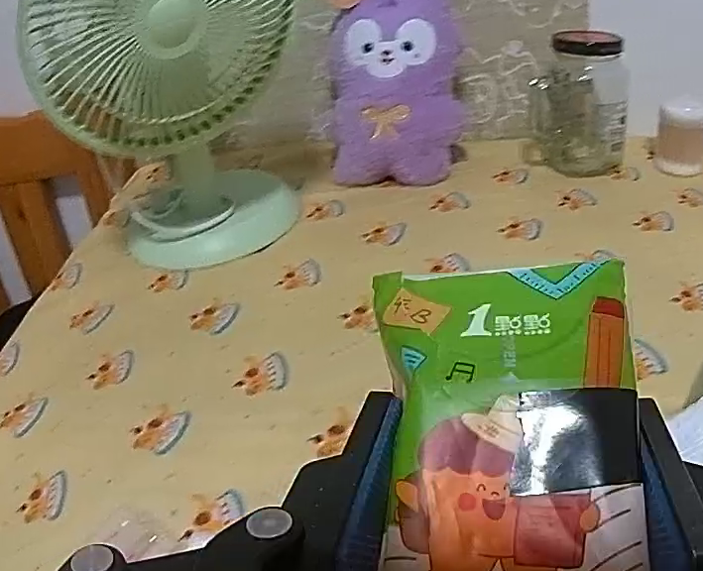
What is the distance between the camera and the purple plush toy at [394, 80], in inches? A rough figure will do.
About 22 inches.

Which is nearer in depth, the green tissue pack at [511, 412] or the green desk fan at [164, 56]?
The green tissue pack.

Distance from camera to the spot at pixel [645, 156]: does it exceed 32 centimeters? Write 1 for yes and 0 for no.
1

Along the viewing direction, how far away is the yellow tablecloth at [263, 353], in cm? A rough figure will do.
About 41 centimeters.

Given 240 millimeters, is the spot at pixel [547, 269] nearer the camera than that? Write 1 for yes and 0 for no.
1

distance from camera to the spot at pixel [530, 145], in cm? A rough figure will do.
About 66 centimeters.

